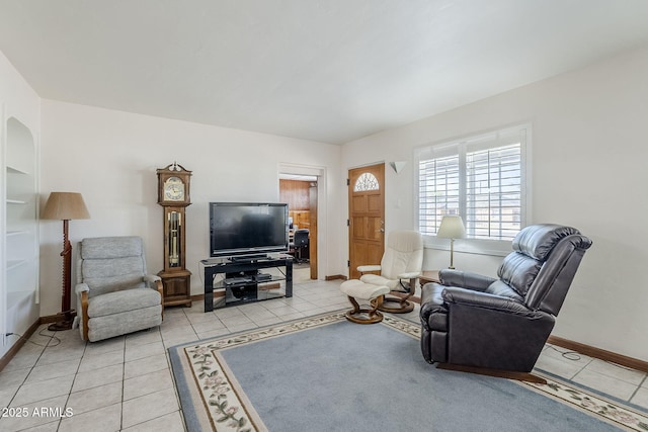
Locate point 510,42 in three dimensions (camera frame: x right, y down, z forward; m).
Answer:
(1.43, -1.32, 2.33)

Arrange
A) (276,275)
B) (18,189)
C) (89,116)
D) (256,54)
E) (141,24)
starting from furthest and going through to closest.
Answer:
(276,275), (89,116), (18,189), (256,54), (141,24)

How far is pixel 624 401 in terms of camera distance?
2.01 m

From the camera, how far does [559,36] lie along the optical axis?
2.26 meters

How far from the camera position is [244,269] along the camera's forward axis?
4195mm

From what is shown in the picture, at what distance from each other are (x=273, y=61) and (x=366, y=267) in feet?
8.79

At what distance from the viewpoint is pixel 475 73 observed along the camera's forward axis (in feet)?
9.31

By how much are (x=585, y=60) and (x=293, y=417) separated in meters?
3.60

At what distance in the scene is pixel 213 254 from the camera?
4.12 m

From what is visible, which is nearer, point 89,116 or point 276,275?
point 89,116

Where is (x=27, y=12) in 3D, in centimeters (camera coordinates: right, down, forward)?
(-195, -134, 200)

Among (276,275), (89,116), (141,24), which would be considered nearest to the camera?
(141,24)

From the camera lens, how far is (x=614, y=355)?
8.30ft

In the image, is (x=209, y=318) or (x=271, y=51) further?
(x=209, y=318)

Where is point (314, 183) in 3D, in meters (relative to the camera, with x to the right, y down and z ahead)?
(-0.19, -0.63, 5.89)

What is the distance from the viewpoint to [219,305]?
4.09 metres

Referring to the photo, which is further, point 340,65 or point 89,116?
point 89,116

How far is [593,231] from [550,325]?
1113 mm

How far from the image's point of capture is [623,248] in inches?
98.9

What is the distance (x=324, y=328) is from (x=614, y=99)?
11.0ft

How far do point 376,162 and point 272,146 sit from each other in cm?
171

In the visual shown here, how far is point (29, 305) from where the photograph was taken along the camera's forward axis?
124 inches

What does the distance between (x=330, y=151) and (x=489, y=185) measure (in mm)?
2960
